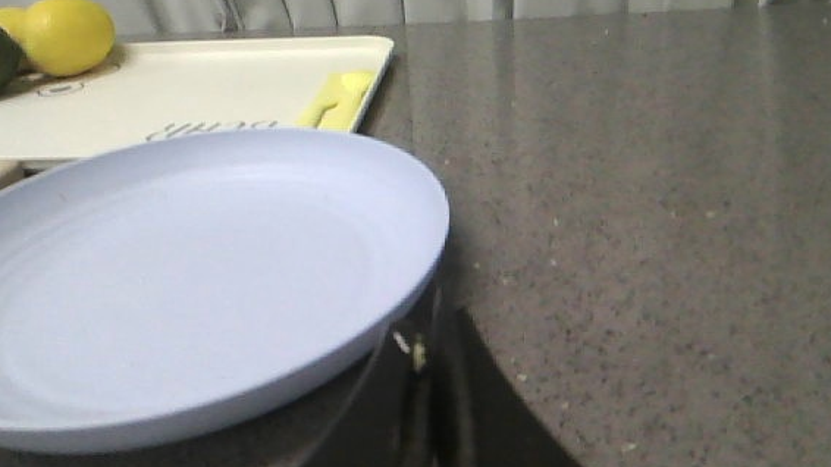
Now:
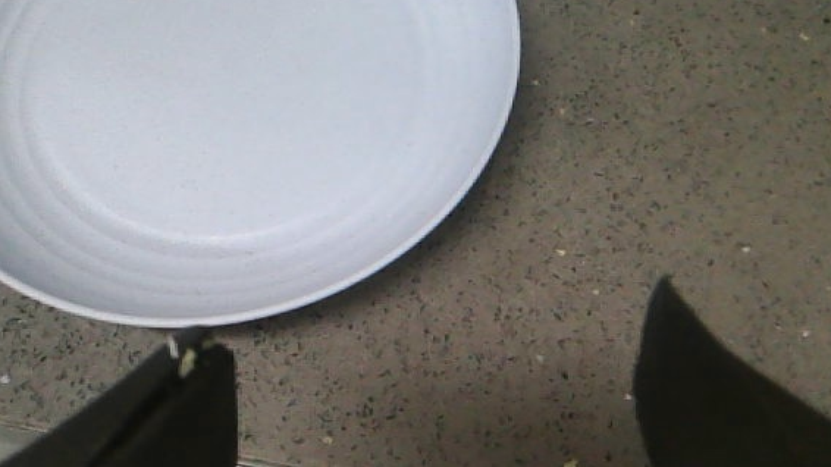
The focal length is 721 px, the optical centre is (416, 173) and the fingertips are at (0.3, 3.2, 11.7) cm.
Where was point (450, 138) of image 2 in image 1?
[397, 293]
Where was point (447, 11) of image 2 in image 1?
[390, 223]
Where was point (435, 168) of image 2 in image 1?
[384, 312]
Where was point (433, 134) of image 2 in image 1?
[383, 297]
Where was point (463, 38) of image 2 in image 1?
[405, 235]
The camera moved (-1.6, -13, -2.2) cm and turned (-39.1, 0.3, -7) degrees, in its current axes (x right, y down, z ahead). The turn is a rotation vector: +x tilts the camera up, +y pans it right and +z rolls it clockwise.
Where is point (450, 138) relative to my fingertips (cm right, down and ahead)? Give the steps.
Same point in image 1: (397, 293)
Lens distortion: small
Without the rotation = (397, 293) rotated by (39.1, -0.3, 7) degrees = (408, -240)
Disparity in y = -240 - 138 = -378 px
Pixels from centre = -240 - 173 = -413 px
Depth = (focal length × move down - pixels from centre × move ahead) / disparity = (721 × (-13) - (-413) × (-2.2)) / (-378) = (-9373 - 908.6) / (-378) = -10281.6 / (-378) = 27.2 cm
Right of the camera = (x - centre x) × depth / focal length = (450 - 416) × 27.2 / 721 = 1.3 cm
Down from the camera = (y - centre y) × depth / focal length = (138 - 173) × 27.2 / 721 = -1.3 cm
From the fingertips = (right, down, depth) - fingertips = (1.3, -1.3, 27.2) - (0.3, 3.2, 11.7) = (1.0, -4.5, 15.5) cm
Between the fingers? no
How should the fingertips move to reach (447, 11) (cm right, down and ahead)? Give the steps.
Same point in image 1: (390, 223)
Lens distortion: small
Without the rotation = (390, 223) rotated by (39.1, -0.3, 7) degrees = (408, -338)
Disparity in y = -338 - 11 = -349 px
Pixels from centre = -338 - 173 = -511 px
Depth = (focal length × move down - pixels from centre × move ahead) / disparity = (721 × (-13) - (-511) × (-2.2)) / (-349) = (-9373 - 1124.2) / (-349) = -10497.2 / (-349) = 30.1 cm
Right of the camera = (x - centre x) × depth / focal length = (447 - 416) × 30.1 / 721 = 1.3 cm
Down from the camera = (y - centre y) × depth / focal length = (11 - 173) × 30.1 / 721 = -6.8 cm
From the fingertips = (right, down, depth) - fingertips = (1.3, -6.8, 30.1) - (0.3, 3.2, 11.7) = (1.0, -10.0, 18.4) cm
Between the fingers? no
